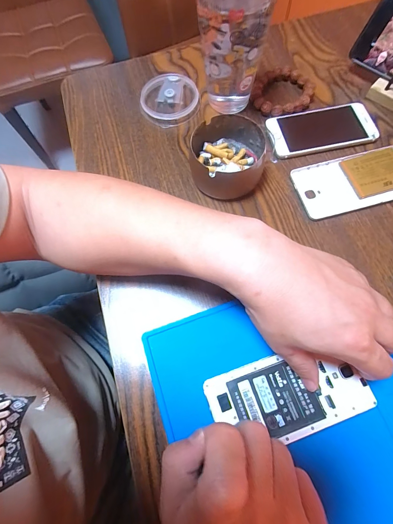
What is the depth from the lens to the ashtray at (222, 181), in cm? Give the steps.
Edge pixels: (227, 115), (227, 200)
Actual span across the line of sight ≈ 10.2 cm
Span in the image = 200 - 115 = 85 px
Focal length ≈ 270 px
Distance from the camera = focal length × actual span / span in the image = 270 × 10.2 / 85 = 32.4 cm
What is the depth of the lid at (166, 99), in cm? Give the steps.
Edge pixels: (139, 99), (200, 99)
Actual span across the line of sight ≈ 8.5 cm
Span in the image = 200 - 139 = 61 px
Distance from the camera = focal length × actual span / span in the image = 270 × 8.5 / 61 = 37.6 cm
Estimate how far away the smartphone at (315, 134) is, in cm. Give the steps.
Edge pixels: (270, 140), (372, 120)
Actual span across the line of sight ≈ 13.6 cm
Span in the image = √((372 - 270)² + (140 - 120)²) = 104 px
Distance from the camera = focal length × actual span / span in the image = 270 × 13.6 / 104 = 35.3 cm
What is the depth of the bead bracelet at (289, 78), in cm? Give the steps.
Edge pixels: (251, 93), (314, 92)
Actual span across the line of sight ≈ 8.7 cm
Span in the image = √((314 - 251)² + (93 - 92)²) = 63 px
Distance from the camera = focal length × actual span / span in the image = 270 × 8.7 / 63 = 37.3 cm
